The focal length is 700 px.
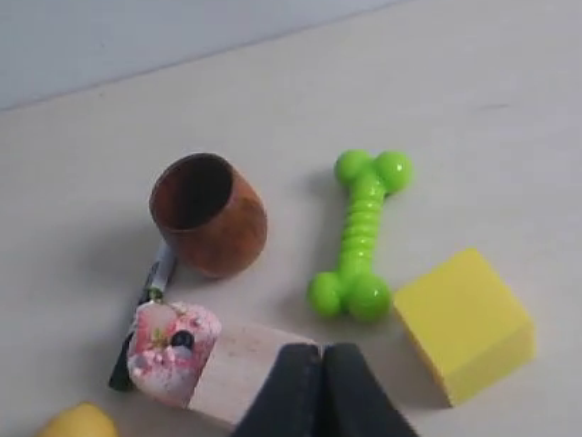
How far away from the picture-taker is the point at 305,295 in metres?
0.527

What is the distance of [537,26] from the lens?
23.12 inches

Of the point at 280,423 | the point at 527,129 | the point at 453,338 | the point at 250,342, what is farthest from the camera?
the point at 527,129

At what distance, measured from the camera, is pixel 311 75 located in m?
0.642

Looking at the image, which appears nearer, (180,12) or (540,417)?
(540,417)

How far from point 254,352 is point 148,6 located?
359mm

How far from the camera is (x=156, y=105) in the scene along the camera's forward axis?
687 millimetres

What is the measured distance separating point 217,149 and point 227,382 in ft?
0.832

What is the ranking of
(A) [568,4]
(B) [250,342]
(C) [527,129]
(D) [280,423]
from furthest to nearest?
(A) [568,4] > (C) [527,129] > (B) [250,342] > (D) [280,423]

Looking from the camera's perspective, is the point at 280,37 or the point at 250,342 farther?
the point at 280,37

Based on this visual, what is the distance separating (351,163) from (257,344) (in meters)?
0.168

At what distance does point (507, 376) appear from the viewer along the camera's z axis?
1.477 ft

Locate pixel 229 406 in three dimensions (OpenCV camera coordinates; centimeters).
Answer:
(-3.7, 11.5, 43.3)

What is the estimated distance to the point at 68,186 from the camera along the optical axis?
26.20 inches

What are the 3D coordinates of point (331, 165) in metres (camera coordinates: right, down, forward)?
(0.034, -0.045, 0.583)

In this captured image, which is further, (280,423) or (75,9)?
(75,9)

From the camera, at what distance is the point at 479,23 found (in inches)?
24.00

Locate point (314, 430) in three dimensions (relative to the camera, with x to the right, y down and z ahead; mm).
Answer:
(3, 28, 92)

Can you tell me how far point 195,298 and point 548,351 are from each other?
0.266 metres

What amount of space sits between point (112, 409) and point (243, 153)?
0.236 m

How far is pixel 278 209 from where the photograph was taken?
1.893 ft

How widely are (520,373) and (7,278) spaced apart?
43.7cm

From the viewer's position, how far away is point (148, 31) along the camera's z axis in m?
0.671
